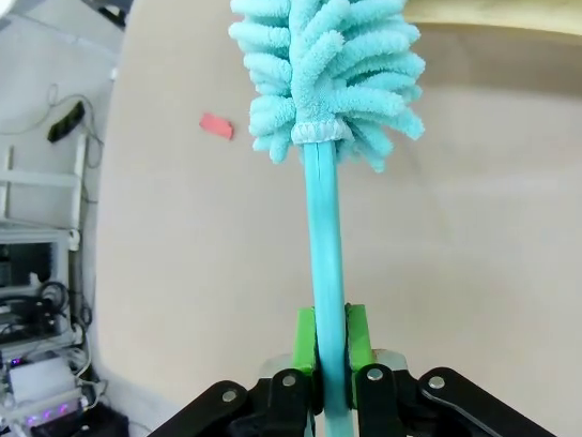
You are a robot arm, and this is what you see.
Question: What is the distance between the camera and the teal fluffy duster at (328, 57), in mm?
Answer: approx. 111 mm

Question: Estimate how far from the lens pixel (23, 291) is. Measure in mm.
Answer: approx. 1550 mm

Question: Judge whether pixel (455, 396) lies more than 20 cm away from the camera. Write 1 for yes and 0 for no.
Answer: 0

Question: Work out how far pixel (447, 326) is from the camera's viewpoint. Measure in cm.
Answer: approx. 34.7 cm

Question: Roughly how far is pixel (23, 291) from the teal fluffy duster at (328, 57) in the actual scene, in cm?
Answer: approx. 198.9 cm

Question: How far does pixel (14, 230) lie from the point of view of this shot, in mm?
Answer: approx. 1490 mm

